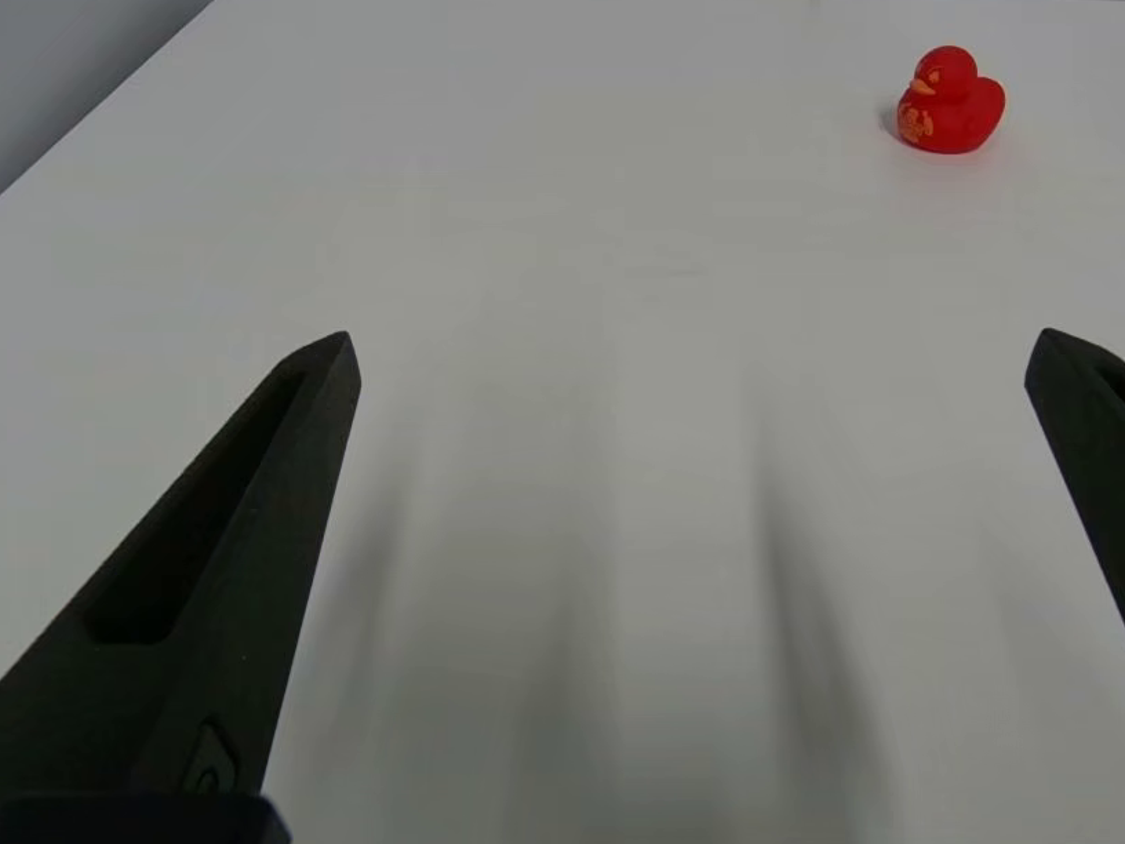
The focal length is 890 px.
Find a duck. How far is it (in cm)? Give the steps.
Location: (950, 101)
Opposite edges: (927, 151), (975, 62)
Size in the image = √((975 - 927)² + (151 - 62)²) = 101 px
Physical size ≈ 4.2 cm
Depth = focal length · physical size / size in the image = 890 · 4.2 / 101 = 37.0 cm
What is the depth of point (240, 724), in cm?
8.0
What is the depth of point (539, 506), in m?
0.238
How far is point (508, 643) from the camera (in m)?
0.207
